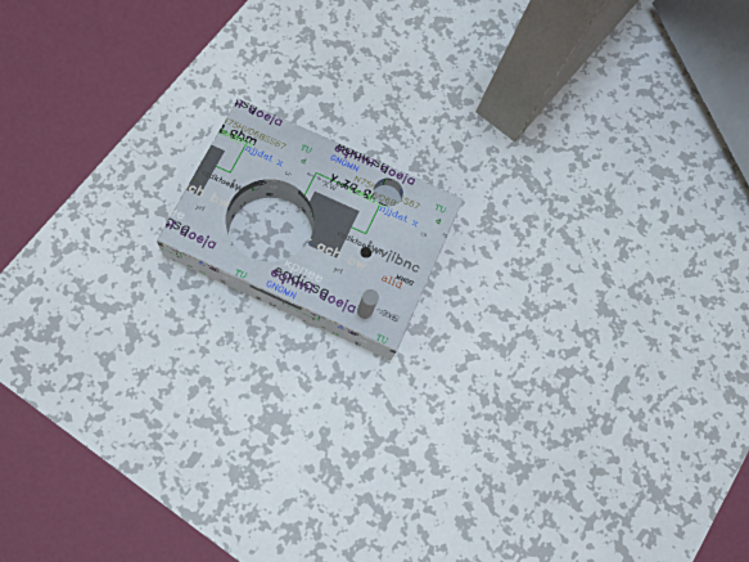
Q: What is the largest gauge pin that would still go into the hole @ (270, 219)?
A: 34 mm.
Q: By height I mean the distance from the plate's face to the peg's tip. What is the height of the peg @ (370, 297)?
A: 19 mm.
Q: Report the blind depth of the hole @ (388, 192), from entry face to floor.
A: 6 mm.
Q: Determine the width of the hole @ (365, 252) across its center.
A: 5 mm.
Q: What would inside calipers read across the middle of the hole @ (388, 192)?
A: 12 mm.
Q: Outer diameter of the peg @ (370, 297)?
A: 6 mm.
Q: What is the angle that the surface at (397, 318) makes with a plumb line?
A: 90°.
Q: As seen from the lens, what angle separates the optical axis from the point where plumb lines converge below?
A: 19°.
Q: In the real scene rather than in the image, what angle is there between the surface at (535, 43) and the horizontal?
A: 90°.
